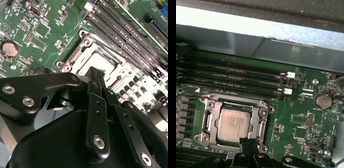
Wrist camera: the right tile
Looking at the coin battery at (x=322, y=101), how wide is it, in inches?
0.9 inches

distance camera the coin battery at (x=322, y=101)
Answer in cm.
20.5 centimeters

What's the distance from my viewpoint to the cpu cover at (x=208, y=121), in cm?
20.8 centimeters

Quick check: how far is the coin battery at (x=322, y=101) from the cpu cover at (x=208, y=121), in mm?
153 millimeters

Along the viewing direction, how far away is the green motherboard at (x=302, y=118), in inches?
8.4 inches

